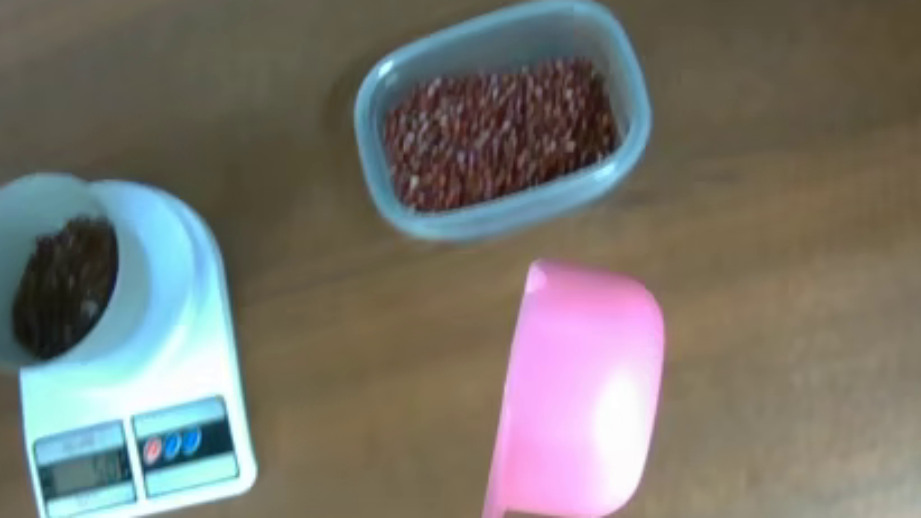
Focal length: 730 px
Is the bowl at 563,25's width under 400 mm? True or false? true
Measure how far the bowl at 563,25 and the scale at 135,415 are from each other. 361 mm
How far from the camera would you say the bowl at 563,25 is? 419 mm
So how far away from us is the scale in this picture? 472 mm
